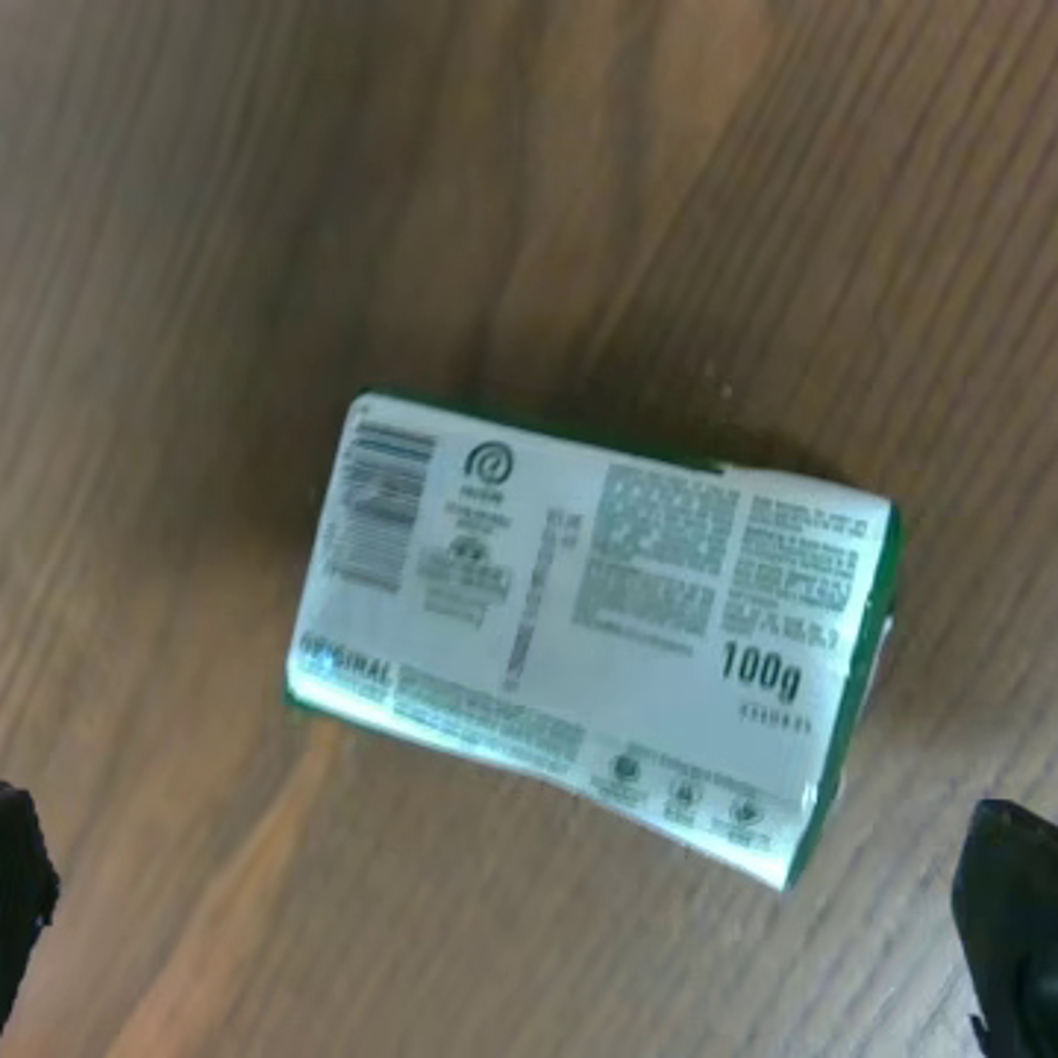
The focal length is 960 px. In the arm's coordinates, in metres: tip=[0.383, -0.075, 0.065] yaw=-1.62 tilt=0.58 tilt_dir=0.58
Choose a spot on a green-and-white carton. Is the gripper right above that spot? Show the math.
Green-and-white carton: at (598, 612)
Going straight down, the gripper lands at: (603, 775)
Gap right in the picture ≈ -0.001 m
Gap up in the picture ≈ 0.023 m
Picture right, in the arm's axes = (cos(yaw), sin(yaw)) = (cos(-1.62), sin(-1.62)) = (-0.049, -0.999)
Picture up, in the arm's axes = (-sin(yaw), cos(yaw)) = (0.999, -0.049)
Move = gap right × picture right + gap up × picture up = -0.001 × (-0.049, -0.999) + 0.023 × (0.999, -0.049) = (0.023, 0.000) m
Goal = tip + move = (0.383, -0.075) + (0.023, 0.000) = (0.406, -0.075) m
Distance to move = √(0.023² + 0.000²) = 0.023 m
Lined up (within 0.02 m)? 0.023 ≥ 0.02, so no
